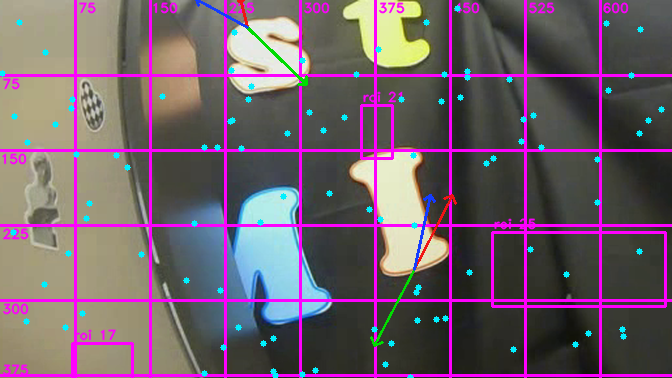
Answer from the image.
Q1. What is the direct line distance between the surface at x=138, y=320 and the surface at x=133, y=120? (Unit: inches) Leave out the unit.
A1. 7.9

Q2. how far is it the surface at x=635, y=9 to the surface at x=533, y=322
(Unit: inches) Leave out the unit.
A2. 32.9

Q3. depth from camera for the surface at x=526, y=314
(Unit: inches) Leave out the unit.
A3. 33.4

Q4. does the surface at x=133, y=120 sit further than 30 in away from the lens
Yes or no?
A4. No

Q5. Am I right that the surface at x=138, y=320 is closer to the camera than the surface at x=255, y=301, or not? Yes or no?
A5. Yes

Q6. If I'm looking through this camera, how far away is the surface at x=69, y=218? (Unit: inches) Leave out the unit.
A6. 9.3

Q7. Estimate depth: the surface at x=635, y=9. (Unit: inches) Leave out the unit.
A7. 23.6

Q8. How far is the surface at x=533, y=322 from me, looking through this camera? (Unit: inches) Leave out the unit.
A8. 33.0

